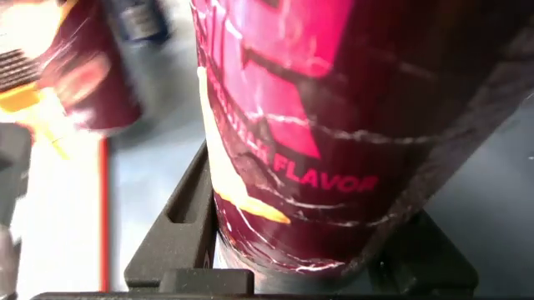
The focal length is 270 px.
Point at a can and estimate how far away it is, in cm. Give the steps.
Pixel: (82, 67)
Opposite edges: (60, 16), (104, 133)
Span in the image = sqrt((104 - 60)**2 + (133 - 16)**2) = 125 px
Real span ~ 8.3 cm
Depth = focal length * real span / span in the image = 270 * 8.3 / 125 = 17.9 cm
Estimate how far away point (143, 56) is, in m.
0.345
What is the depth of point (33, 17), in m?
0.154
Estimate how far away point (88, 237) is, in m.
0.201
